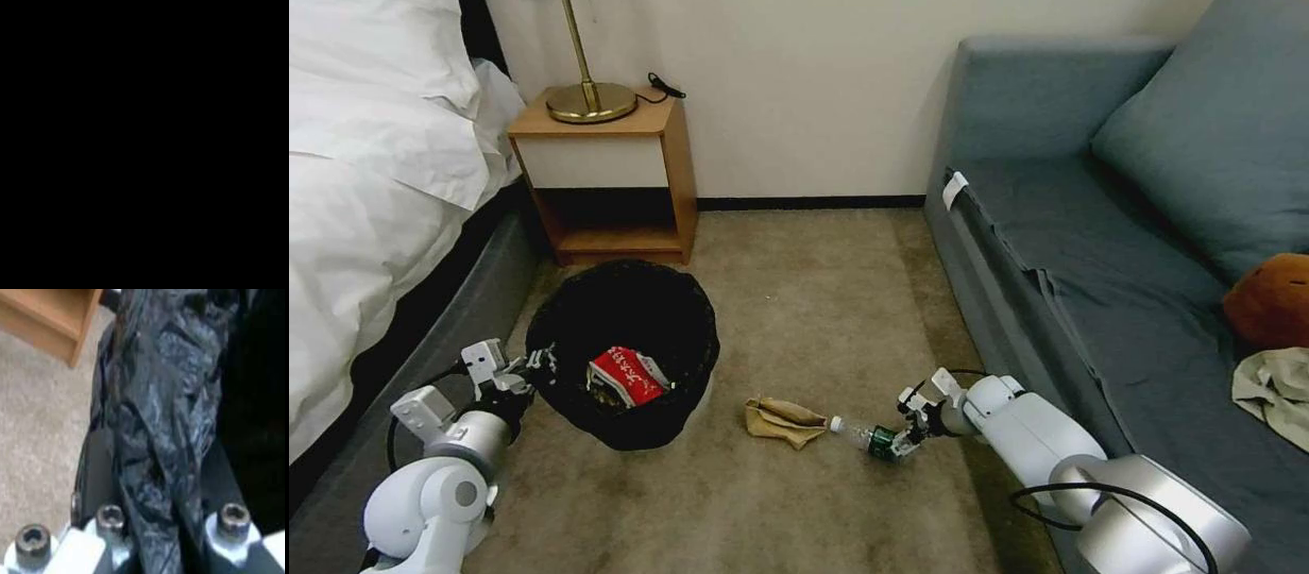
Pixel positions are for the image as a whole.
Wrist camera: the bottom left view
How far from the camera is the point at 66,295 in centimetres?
92.1

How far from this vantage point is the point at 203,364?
114 mm

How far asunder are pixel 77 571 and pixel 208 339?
6.5 centimetres

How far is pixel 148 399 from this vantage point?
0.107 meters

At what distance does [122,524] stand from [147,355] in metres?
0.037

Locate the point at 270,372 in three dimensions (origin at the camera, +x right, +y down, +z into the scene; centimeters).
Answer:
(6.4, -2.2, 20.3)

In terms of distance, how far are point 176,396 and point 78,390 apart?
755mm

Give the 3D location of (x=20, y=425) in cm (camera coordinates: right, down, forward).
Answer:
(-21.8, -0.9, 69.7)

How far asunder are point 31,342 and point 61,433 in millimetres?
211

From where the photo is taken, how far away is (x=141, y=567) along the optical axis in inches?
3.68

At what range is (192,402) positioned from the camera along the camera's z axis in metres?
0.109

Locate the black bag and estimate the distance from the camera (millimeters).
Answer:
(160, 473), 101 millimeters

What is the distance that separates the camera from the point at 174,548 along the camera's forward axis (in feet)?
0.309

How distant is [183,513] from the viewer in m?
0.098

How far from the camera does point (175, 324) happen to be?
0.375ft
